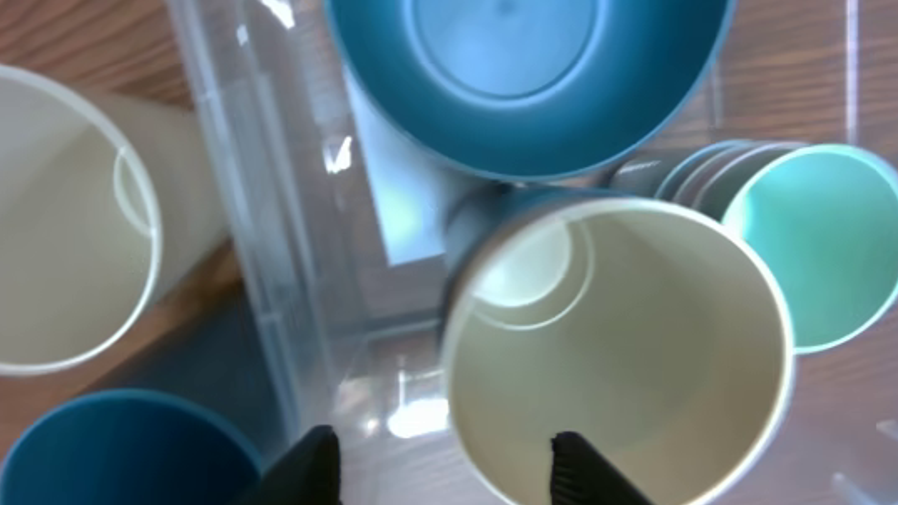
Which direction, left or right, do you sweep the grey-blue cup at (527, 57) to get it closer to the gripper, as the camera sees it? Answer: Left.
If this image were rotated 180 degrees, which side of the grey-blue cup would the gripper be on, right or left? Answer: Right.
Moving the container at (836, 72) which way, left or right, would make it more off-centre in the picture? Answer: Right.
